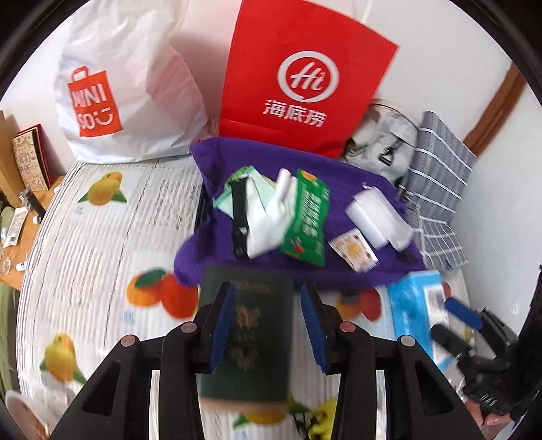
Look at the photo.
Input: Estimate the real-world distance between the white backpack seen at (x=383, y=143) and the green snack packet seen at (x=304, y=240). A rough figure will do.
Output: 28 cm.
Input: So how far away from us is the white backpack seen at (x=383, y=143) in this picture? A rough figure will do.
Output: 33 cm.
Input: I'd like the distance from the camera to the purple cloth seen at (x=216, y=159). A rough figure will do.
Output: 27 cm.
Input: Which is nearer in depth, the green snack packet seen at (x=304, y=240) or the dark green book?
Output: The dark green book.
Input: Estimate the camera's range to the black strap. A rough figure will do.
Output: 23 cm.
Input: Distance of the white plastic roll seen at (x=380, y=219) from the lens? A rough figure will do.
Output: 29 cm.
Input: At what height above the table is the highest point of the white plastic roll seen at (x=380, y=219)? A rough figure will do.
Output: 5 cm.
